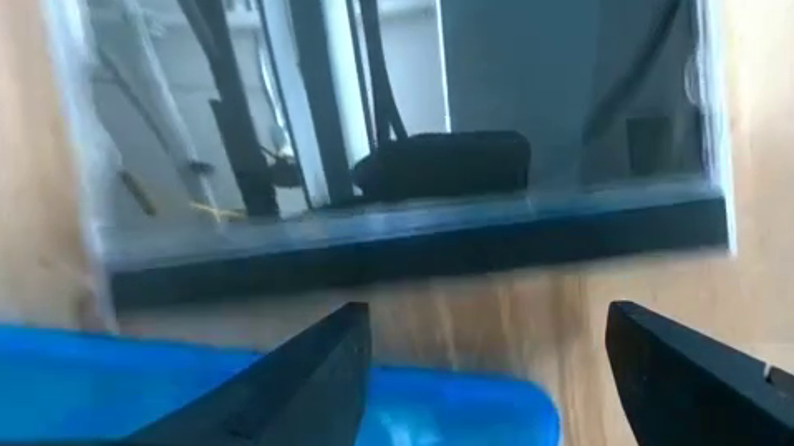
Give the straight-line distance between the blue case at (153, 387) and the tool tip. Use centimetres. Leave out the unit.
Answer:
7.3
